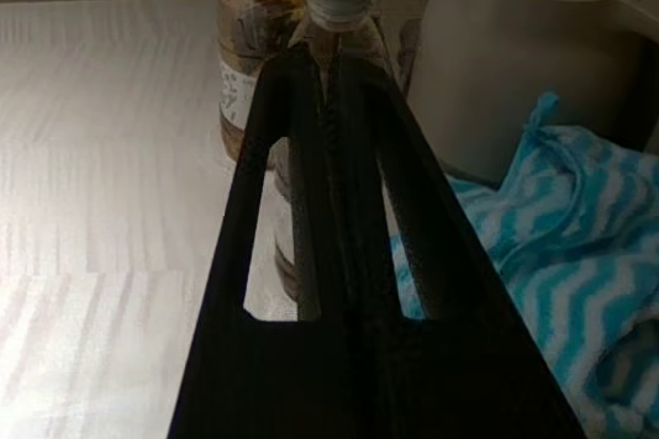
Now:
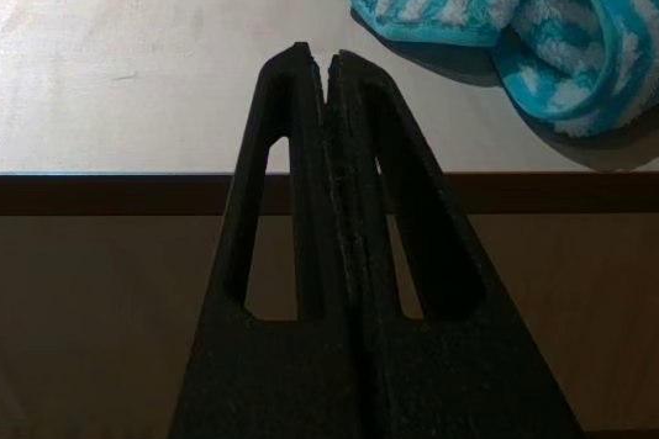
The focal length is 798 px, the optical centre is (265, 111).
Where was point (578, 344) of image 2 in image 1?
out of view
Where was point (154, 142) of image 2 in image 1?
out of view
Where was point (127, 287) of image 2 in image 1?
out of view
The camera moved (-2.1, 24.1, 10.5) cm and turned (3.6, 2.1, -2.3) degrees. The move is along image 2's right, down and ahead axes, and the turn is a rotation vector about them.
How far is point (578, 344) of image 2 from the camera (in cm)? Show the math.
In image 1: out of view, so can't triangulate
Depth ~ 32.0 cm
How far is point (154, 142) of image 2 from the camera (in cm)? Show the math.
In image 1: out of view, so can't triangulate
Depth ~ 27.7 cm
